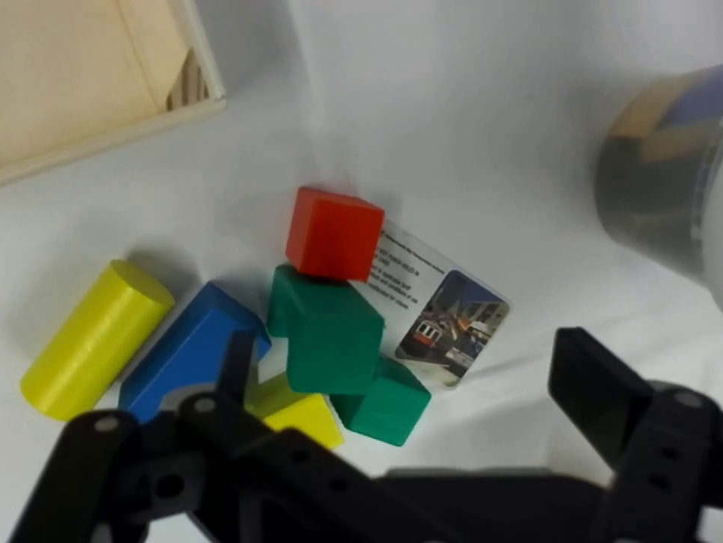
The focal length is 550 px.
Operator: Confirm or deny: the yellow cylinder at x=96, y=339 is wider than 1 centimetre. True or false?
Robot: True
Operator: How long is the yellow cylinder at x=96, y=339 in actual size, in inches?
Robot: 2.5 inches
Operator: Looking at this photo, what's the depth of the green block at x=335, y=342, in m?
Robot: 0.187 metres
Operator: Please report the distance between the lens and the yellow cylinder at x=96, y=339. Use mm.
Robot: 200 millimetres
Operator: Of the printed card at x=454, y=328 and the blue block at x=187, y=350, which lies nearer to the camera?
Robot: The blue block
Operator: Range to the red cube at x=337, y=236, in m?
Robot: 0.210 metres
